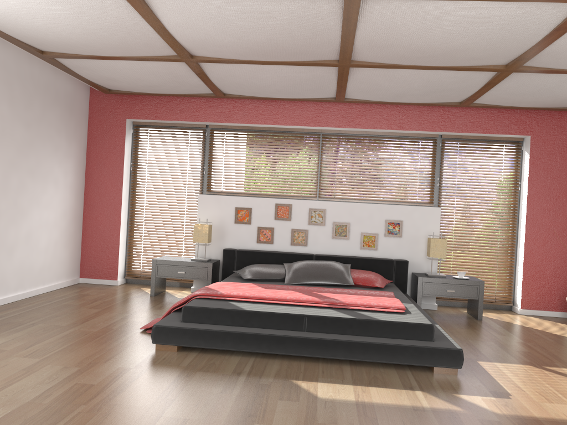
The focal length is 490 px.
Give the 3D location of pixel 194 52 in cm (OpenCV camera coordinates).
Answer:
(-78, -139, 426)

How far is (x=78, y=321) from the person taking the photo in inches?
167

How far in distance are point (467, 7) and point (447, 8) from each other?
4.4 inches

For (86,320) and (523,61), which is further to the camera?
(86,320)

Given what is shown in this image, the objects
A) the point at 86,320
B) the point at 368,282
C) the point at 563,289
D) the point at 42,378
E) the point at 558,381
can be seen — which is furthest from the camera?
the point at 563,289

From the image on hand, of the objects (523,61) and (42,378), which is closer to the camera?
(42,378)

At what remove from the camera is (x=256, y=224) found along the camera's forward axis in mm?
5934

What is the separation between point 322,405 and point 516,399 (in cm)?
123

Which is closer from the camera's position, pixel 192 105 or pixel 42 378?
pixel 42 378

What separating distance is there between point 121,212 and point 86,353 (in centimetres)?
305

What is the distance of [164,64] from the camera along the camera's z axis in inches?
182

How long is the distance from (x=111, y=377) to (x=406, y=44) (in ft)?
9.91

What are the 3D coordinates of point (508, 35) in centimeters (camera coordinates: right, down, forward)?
(153, -121, 335)

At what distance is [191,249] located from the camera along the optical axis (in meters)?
6.29

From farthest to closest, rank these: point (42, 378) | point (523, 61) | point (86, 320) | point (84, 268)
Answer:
point (84, 268) > point (86, 320) > point (523, 61) > point (42, 378)

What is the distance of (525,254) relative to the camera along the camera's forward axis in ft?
18.9

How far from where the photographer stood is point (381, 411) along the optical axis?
8.77 ft

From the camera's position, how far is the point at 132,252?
6.35 m

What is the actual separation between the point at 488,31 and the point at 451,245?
3258mm

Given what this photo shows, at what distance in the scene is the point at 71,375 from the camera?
295 centimetres

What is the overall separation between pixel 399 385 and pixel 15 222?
3.96 meters

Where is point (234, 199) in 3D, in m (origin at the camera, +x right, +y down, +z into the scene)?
(-0.59, -0.16, 5.96)

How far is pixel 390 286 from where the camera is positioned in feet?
17.2
